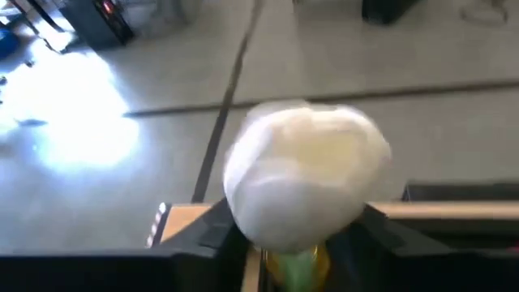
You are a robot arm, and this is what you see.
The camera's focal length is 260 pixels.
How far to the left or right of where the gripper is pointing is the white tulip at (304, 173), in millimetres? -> right by 1
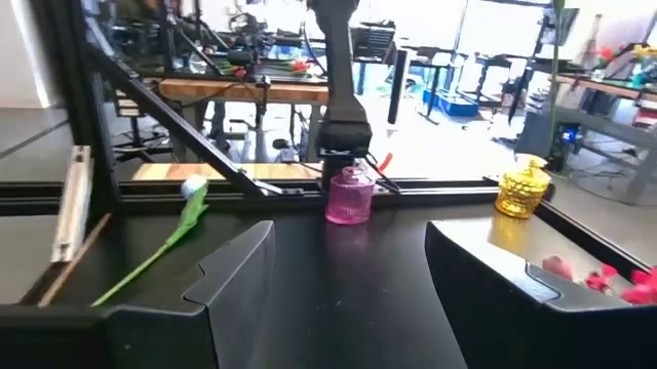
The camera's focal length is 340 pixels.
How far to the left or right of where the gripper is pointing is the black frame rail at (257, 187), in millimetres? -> left by 120
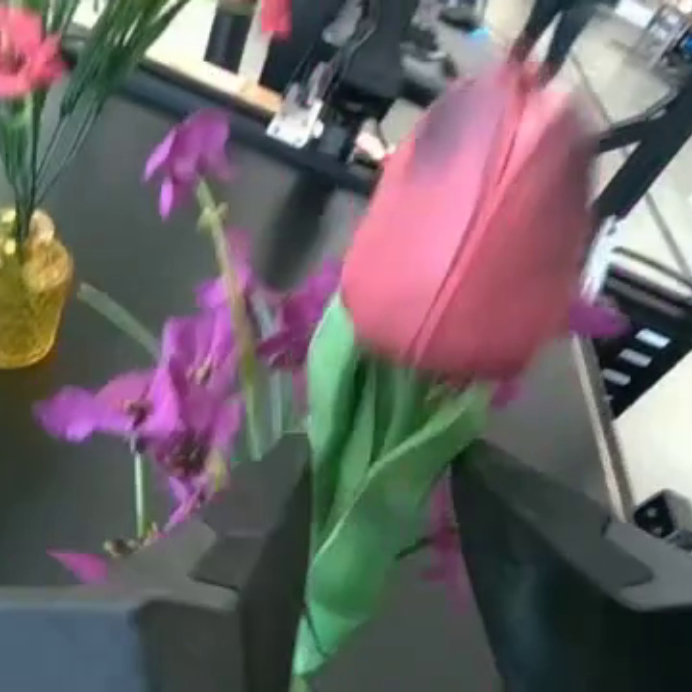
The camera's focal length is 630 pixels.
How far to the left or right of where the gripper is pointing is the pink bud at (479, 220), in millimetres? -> right by 9
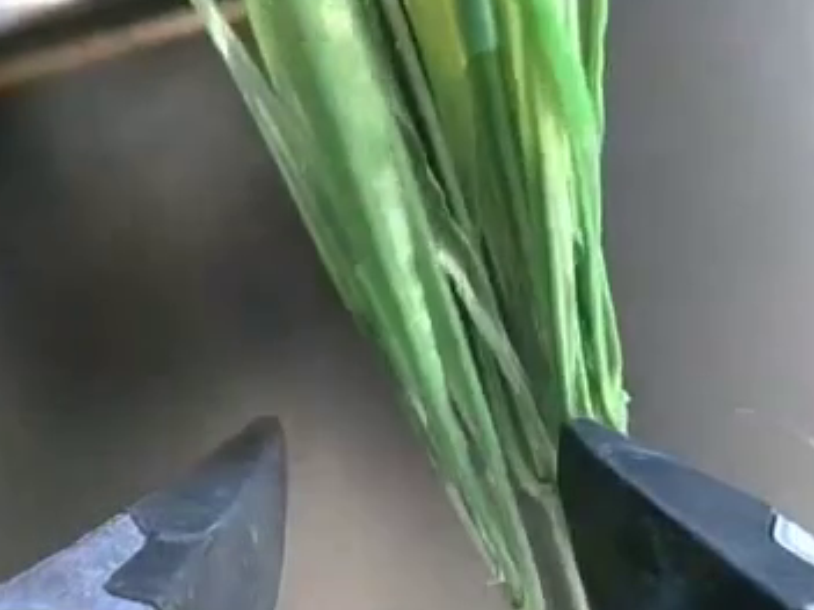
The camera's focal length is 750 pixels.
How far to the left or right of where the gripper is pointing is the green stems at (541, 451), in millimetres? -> right by 18
